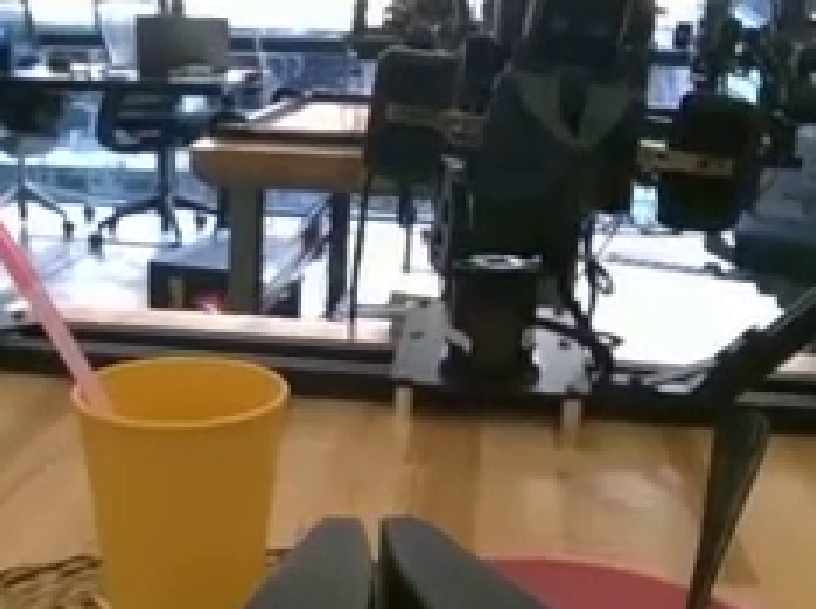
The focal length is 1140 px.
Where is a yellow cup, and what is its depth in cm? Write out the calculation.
Position in the image: (183, 442)
Edge pixels: (96, 514), (267, 514)
Span in pixels = 267 − 96 = 171 px
Real span ≈ 6.2 cm
Distance from the camera = focal length × real span / span in pixels = 1140 × 6.2 / 171 = 41.3 cm
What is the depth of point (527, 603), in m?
0.09
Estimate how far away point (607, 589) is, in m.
0.37
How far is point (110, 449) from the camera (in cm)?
39.4
